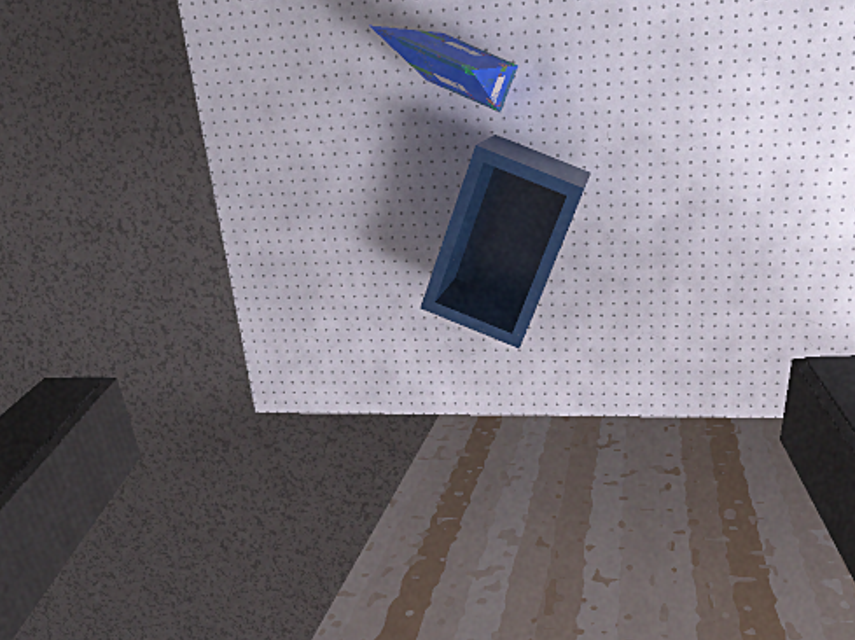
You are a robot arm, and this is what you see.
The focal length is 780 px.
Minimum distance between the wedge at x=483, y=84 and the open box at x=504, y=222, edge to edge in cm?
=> 1.4 cm
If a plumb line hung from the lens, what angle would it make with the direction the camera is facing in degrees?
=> 24 deg
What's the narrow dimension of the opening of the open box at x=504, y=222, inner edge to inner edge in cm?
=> 5.4 cm
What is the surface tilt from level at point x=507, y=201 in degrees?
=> 0 deg
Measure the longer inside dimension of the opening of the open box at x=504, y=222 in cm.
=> 9.5 cm
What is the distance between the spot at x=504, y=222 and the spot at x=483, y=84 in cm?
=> 13.3 cm
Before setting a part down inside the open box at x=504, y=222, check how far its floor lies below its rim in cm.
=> 5.8 cm
